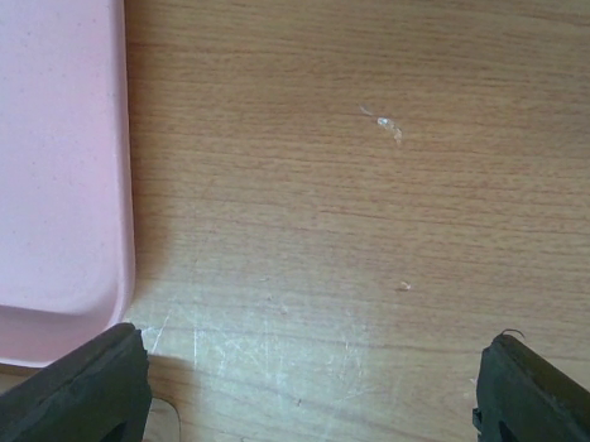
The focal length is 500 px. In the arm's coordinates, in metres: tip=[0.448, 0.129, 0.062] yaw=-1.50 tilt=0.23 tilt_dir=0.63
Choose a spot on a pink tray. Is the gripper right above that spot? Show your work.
Pink tray: pixel (20, 254)
Going straight down, the gripper lands at: (339, 258)
Error right in the image ≈ -0.099 m
Error up in the image ≈ -0.003 m
Image right, in the arm's axes = (cos(yaw), sin(yaw)) = (cos(-1.50), sin(-1.50)) = (0.071, -0.997)
Image up, in the arm's axes = (-sin(yaw), cos(yaw)) = (0.997, 0.071)
Move = error right × image right + error up × image up = -0.099 × (0.071, -0.997) + (-0.003) × (0.997, 0.071) = (-0.010, 0.098) m
Goal = tip + move = (0.448, 0.129) + (-0.010, 0.098) = (0.438, 0.227) m
Length of the move = √((-0.010)² + 0.098²) = 0.099 m
Lined up (within 0.02 m)? 0.099 ≥ 0.02, so no
